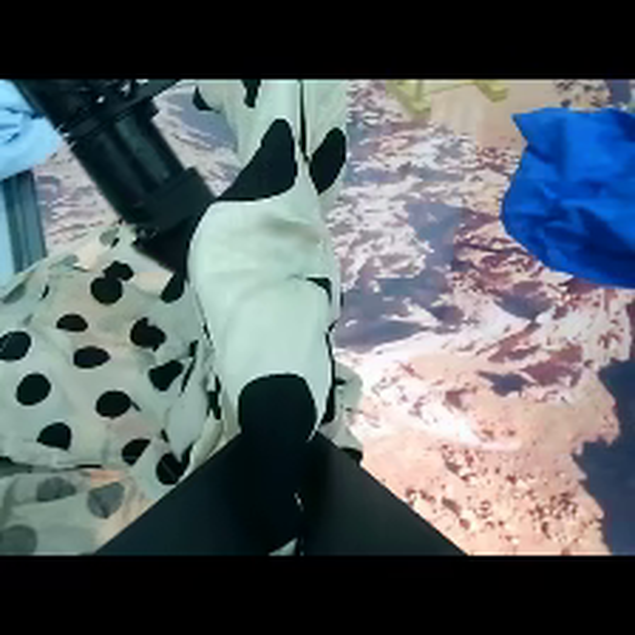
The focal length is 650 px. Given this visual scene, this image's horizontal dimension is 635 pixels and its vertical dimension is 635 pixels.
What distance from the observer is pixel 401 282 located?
1.946 feet

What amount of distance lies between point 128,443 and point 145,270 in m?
0.181

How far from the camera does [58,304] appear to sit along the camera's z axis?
0.579 meters

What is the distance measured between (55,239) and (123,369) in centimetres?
20.3

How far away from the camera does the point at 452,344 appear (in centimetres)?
54.7

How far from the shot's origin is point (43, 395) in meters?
0.519

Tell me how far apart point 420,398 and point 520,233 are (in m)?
0.217

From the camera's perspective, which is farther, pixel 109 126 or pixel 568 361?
pixel 568 361

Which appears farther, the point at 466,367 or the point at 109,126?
the point at 466,367

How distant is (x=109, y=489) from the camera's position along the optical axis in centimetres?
46.8

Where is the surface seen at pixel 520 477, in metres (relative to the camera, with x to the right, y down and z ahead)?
(0.176, 0.091, 0.471)

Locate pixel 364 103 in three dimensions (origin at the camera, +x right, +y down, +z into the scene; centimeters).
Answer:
(10.5, -29.5, 77.3)

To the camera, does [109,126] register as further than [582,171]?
No

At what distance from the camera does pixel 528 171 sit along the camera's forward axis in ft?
2.156

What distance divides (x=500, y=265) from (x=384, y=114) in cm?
26.3

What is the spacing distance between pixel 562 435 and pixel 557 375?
56 mm

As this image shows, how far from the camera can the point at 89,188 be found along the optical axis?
0.706 metres

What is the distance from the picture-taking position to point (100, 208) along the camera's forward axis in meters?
0.686

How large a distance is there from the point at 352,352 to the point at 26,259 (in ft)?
1.104

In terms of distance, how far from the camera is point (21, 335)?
553 millimetres

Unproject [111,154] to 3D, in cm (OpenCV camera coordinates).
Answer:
(-9.6, -11.5, 38.0)
